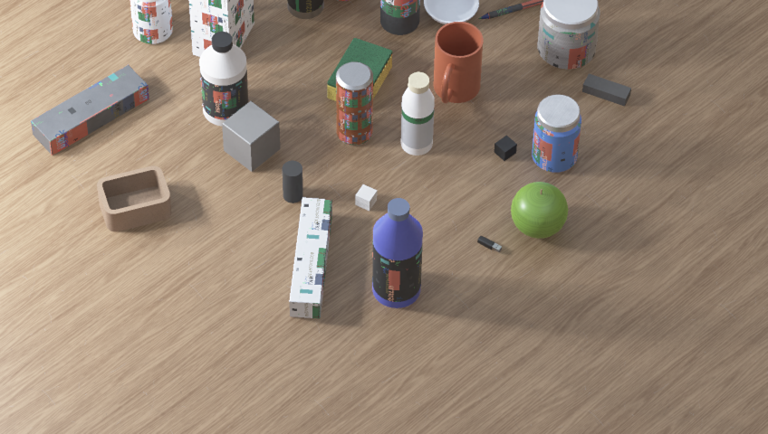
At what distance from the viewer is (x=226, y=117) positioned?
12.904 feet

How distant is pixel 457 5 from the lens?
13.425ft

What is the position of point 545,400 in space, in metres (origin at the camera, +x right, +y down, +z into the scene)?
(0.221, 0.252, 3.662)

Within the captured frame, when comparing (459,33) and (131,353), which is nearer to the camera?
(131,353)

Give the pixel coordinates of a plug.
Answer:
[489, 243]

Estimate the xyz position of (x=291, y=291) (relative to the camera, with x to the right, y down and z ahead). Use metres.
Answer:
(-0.129, 0.104, 3.723)

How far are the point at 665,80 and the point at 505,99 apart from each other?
24.3 centimetres

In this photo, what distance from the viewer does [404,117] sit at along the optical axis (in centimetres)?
386.6

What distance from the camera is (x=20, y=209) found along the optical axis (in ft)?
12.637

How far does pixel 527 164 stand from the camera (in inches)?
154.01

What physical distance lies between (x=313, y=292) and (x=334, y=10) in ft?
1.832

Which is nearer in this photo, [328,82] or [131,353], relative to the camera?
[131,353]

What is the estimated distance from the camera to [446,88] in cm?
390.5

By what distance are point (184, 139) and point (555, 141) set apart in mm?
547

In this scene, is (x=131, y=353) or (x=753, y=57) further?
(x=753, y=57)

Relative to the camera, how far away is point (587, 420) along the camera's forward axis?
3.643 m

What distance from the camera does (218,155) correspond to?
3.915 meters

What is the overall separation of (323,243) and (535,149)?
0.351 metres
